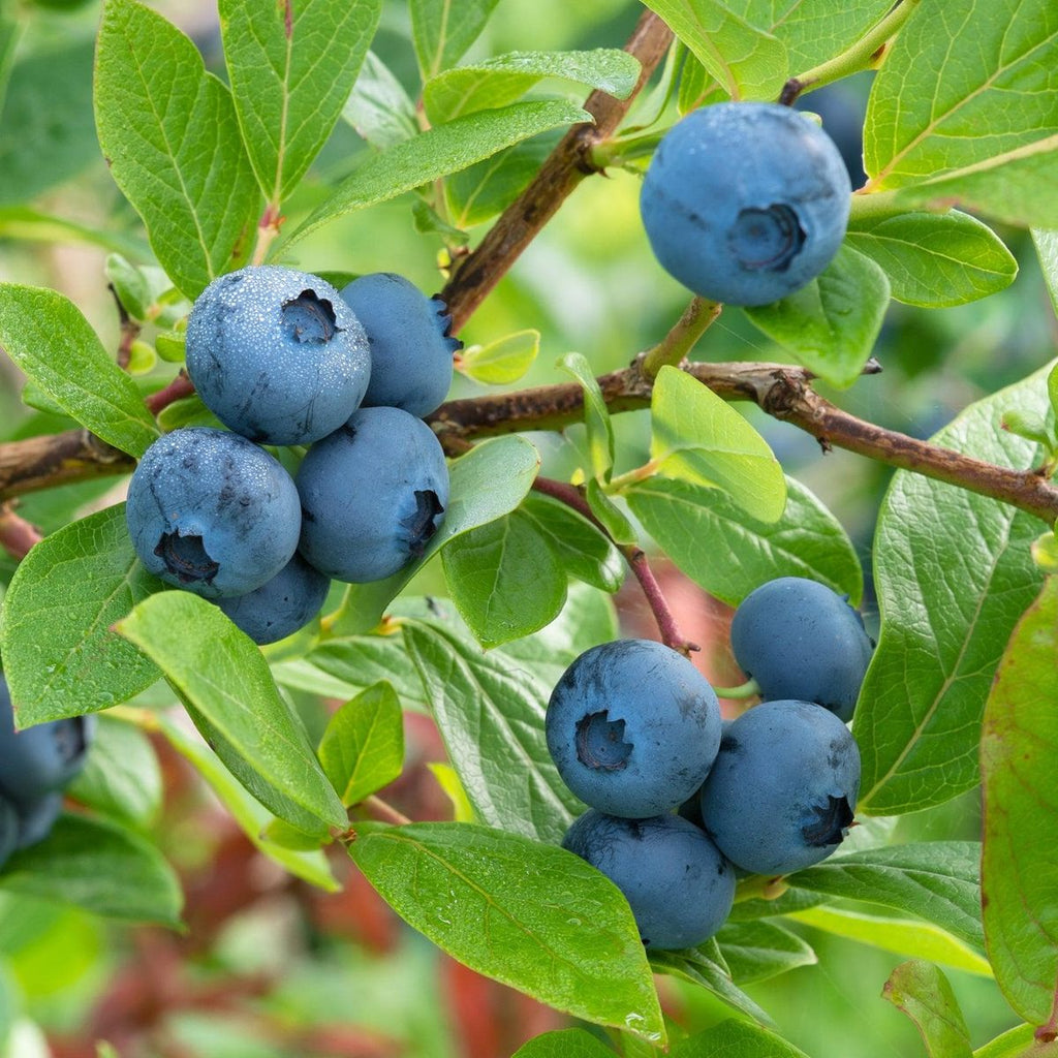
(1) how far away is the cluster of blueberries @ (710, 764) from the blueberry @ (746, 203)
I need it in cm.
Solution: 4.8cm
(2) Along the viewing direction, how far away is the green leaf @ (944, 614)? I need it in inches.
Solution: 6.9in
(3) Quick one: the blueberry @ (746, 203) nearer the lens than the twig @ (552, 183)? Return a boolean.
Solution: True
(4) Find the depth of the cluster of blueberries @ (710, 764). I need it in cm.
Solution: 15.9cm
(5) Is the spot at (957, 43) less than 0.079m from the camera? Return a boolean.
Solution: False
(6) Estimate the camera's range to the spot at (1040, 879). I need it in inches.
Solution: 6.0in
